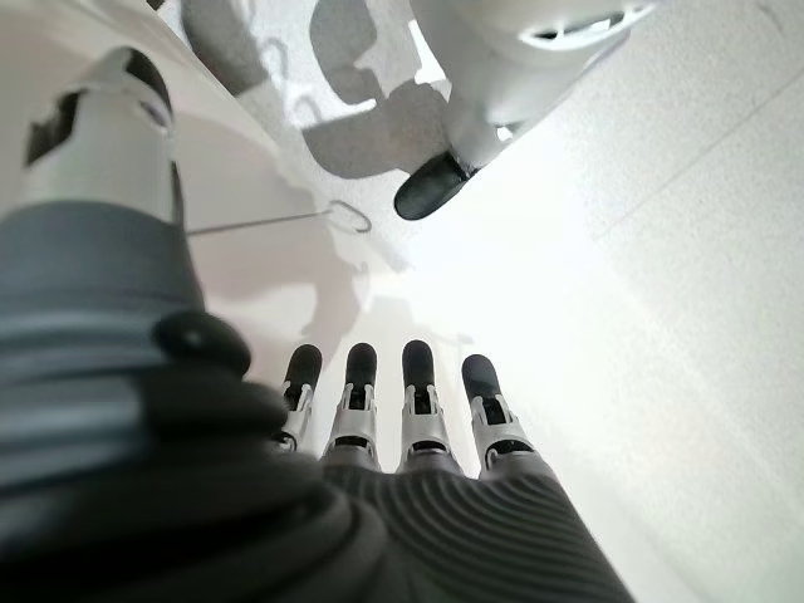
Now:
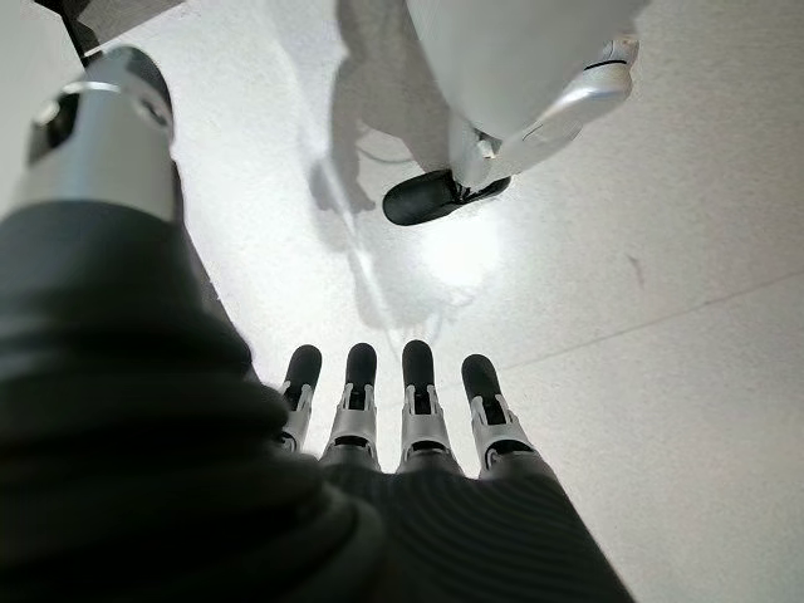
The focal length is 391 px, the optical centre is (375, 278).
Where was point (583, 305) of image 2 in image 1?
[744, 83]
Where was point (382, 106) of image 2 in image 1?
out of view
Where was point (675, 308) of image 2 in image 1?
out of view
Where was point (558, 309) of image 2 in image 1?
[717, 98]
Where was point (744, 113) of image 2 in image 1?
out of view
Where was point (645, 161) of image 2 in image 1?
out of view
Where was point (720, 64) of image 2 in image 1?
out of view
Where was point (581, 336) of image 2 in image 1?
[753, 117]
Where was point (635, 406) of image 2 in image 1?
out of view
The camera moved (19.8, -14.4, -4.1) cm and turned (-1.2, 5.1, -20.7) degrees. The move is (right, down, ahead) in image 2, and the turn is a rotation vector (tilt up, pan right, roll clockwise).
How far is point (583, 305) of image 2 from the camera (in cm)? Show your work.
In image 1: (744, 83)
Lens distortion: too large to triangulate
Depth ≈ 67.1 cm
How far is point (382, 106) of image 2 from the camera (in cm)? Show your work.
In image 1: out of view, so can't triangulate
Depth ≈ 58.2 cm
